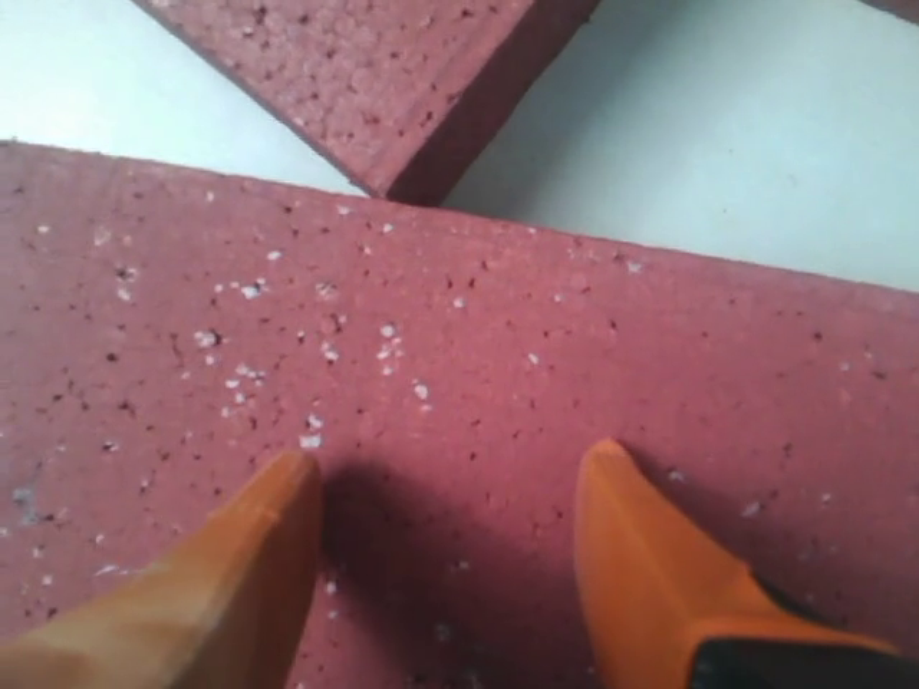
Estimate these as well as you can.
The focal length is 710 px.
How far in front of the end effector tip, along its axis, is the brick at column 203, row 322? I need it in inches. I'd say 0.8 in.
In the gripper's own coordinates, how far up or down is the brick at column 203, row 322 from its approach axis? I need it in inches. Go 1.0 in up.
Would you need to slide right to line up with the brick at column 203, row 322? No
